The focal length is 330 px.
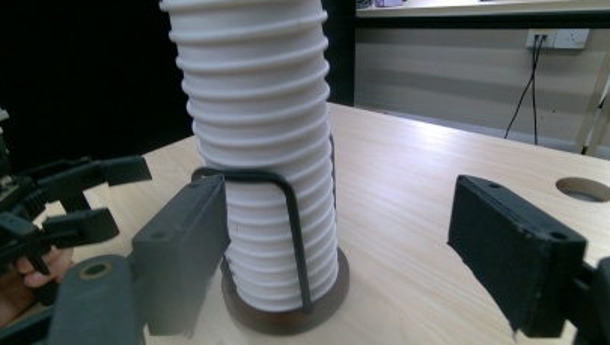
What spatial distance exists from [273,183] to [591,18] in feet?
3.347

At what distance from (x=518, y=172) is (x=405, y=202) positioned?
0.153m

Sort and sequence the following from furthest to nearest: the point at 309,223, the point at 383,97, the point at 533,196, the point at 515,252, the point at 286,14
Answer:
1. the point at 383,97
2. the point at 533,196
3. the point at 309,223
4. the point at 286,14
5. the point at 515,252

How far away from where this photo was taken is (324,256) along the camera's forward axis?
0.238m

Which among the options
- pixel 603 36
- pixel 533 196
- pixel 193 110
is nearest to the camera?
pixel 193 110

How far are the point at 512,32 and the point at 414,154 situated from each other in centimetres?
110.3

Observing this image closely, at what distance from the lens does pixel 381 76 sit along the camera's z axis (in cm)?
171.3

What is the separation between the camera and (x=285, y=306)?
0.770 feet

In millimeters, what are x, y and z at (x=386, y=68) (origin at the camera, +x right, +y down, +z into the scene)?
(418, -534, 1674)

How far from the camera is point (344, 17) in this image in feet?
4.261

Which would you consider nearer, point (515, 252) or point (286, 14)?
point (515, 252)

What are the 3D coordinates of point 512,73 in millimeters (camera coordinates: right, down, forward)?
(824, -395, 1279)

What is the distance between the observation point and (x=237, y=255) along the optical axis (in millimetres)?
225

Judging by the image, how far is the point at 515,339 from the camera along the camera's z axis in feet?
0.705

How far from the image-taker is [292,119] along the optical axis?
17.8 centimetres

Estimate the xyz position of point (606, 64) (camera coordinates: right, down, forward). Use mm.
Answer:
(1000, -360, 1068)

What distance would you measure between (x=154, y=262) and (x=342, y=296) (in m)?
0.215

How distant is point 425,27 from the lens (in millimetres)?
1075

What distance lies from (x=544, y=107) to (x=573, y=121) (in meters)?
0.107

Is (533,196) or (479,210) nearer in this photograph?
(479,210)

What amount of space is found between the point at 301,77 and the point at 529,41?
134.7cm

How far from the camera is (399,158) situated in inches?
17.84

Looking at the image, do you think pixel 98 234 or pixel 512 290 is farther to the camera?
pixel 98 234
